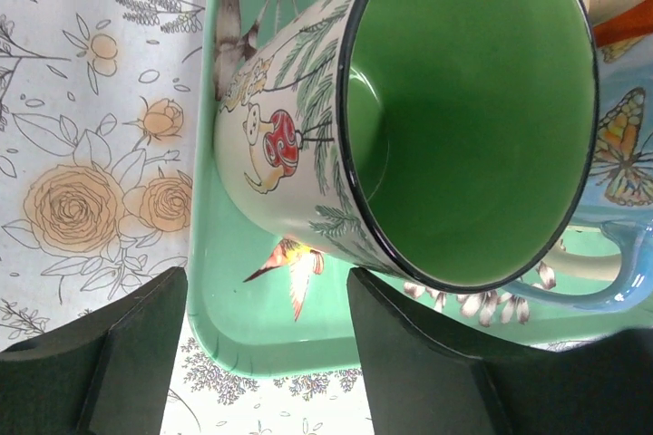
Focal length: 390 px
**Question:** From the jaws, how far left or right is the handle at pixel 634,237, in centimeters?
**Answer:** right by 15.3 cm

**Question:** How much space is there between your fingertips and the light blue mug at pixel 616,212, in centimeters?
**Answer:** 14.8 cm

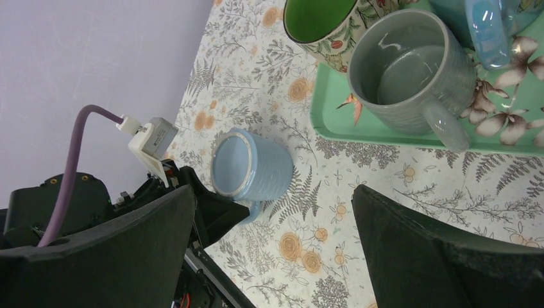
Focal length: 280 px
**Question:** From the jaws, how far left or right is the tray at pixel 333,125, in centimeters?
**Answer:** right by 8.0 cm

**Question:** How much space is there between your fingertips and the grey mug at pixel 410,70, in centimeters?
**Answer:** 25.5 cm

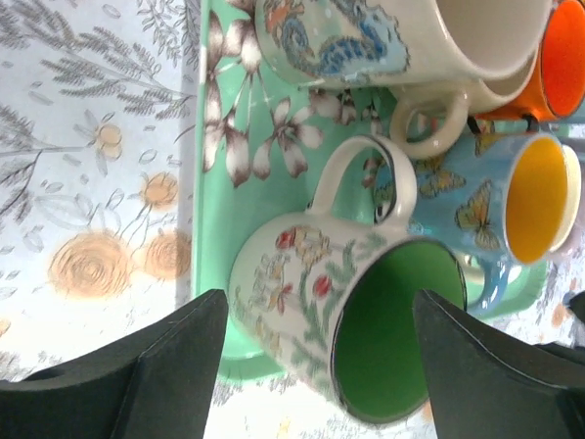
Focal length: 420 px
**Question:** From the jaws, how far left or right is the handle at pixel 351,147, in centimeters?
**Answer:** right by 1.6 cm

**Question:** How much space is there between your fingertips and the tray at pixel 261,115, in centimeters?
**Answer:** 15.8 cm

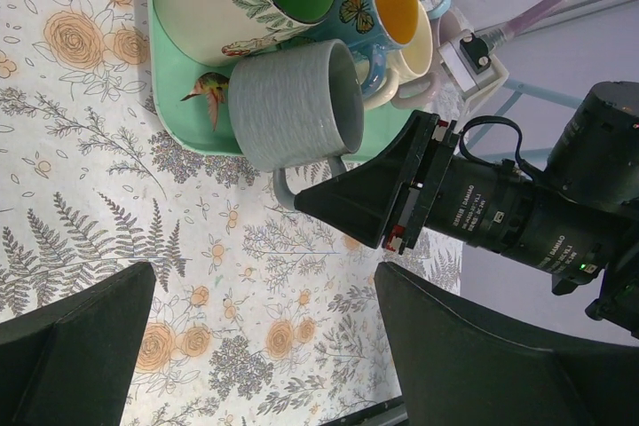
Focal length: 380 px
**Question:** From the jaws, how far left or right is the mug at pixel 295,95, in centimeters?
**Answer:** right by 1.9 cm

**Question:** How much space is there between your fingertips and the handle at pixel 418,101, in centimeters?
**Answer:** 42.8 cm

